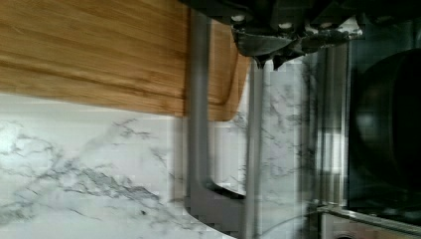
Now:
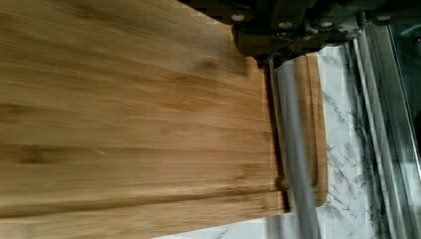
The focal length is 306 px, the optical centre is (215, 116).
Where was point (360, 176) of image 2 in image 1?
[296, 116]
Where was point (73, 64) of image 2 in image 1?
out of view
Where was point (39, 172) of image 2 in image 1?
out of view
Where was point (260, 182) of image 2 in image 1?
[165, 89]
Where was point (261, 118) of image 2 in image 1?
[177, 38]
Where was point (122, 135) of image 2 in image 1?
[36, 23]
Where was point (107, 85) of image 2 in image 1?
out of view
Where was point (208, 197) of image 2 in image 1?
[107, 84]
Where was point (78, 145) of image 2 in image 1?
[1, 22]
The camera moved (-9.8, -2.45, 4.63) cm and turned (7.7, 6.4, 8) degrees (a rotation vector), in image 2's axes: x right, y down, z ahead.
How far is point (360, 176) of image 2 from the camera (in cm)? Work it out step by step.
Match in image 1: (296, 116)
Lens distortion: small
With the camera's turn undone = (296, 116) rotated by (-7.7, -6.4, -8) degrees = (263, 148)
Shift in x = 263 − 360 = -97 px
Pixels from centre = 263 − 215 = 48 px
Depth = (focal length × move right − pixels from centre × move ahead) / shift = (306 × (-9.8) − 48 × 4.63) / (-97) = (-2998.8 − 222.24) / (-97) = -3221.04 / (-97) = 33.2 cm
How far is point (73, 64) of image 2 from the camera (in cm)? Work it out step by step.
Match in image 1: out of view, so can't triangulate
Depth ≈ 13.3 cm
